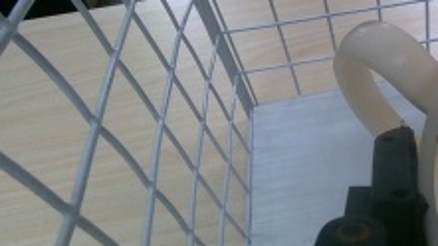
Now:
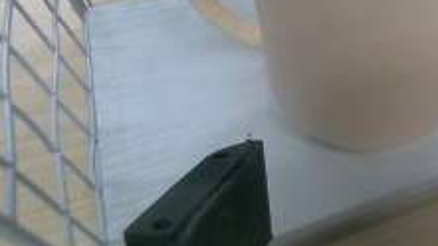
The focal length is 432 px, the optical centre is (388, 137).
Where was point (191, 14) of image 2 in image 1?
[339, 118]
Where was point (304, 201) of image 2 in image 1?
out of view
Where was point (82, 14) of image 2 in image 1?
[249, 113]
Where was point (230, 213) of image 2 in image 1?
on the gripper
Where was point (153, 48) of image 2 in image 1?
[304, 151]
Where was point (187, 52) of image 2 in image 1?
[333, 158]
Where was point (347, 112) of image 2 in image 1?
out of view
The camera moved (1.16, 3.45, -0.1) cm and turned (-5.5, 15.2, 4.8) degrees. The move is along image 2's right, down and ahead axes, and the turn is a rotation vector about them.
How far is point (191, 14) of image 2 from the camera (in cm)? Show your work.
Match in image 1: (339, 118)
Lens distortion: small
Corrected for the turn = (339, 118) rotated by (5.5, -15.2, -4.8) degrees = (212, 83)
Parallax in y = 83 - 14 = 69 px
Pixels from centre = 83 - 137 = -54 px
Depth = (focal length × move down - pixels from centre × move ahead) / parallax = (432 × 3.45 - (-54) × (-0.1)) / 69 = (1490.4 - 5.4) / 69 = 1485 / 69 = 21.5 cm
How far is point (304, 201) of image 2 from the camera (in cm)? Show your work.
Match in image 1: out of view, so can't triangulate
Depth ≈ 16.0 cm
